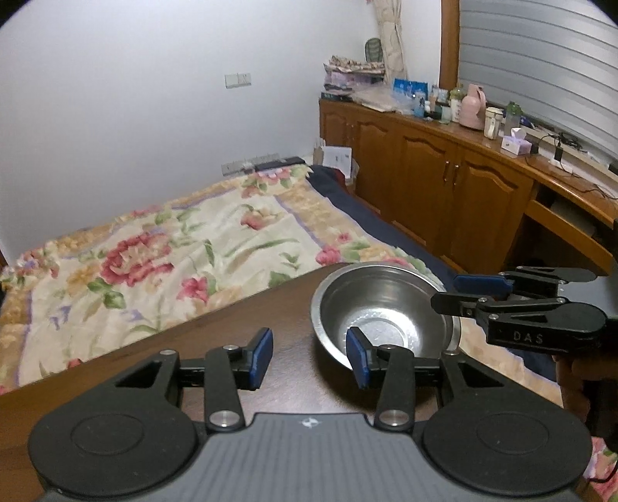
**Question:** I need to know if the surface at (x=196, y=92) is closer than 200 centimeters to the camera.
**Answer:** Yes.

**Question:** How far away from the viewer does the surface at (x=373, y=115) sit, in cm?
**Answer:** It's about 142.0 centimeters away.

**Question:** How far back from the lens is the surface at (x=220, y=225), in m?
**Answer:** Approximately 0.907 meters.

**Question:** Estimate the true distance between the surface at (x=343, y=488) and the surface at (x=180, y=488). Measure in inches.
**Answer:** approx 1.2 inches

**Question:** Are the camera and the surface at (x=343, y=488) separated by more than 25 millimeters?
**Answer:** Yes.

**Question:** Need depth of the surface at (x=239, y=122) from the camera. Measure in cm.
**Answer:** Maybe 163.2 centimeters.

